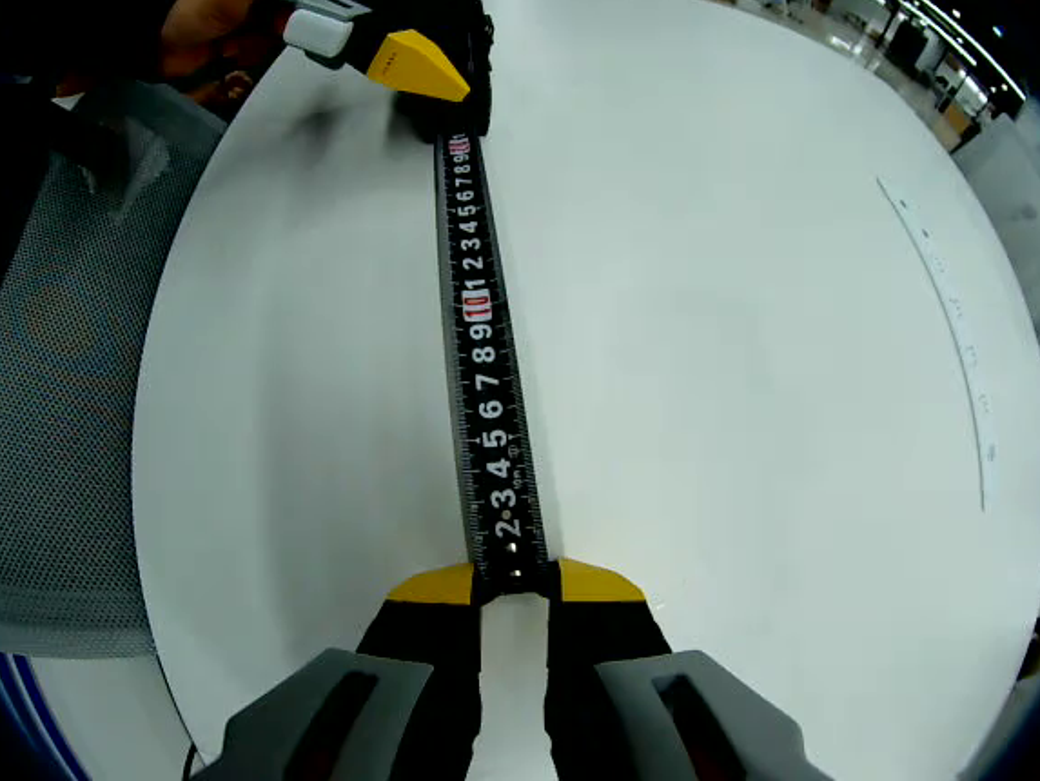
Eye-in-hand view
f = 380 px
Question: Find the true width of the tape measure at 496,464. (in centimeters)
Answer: 2.3cm or so.

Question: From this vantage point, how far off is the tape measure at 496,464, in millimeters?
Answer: Maybe 115mm.

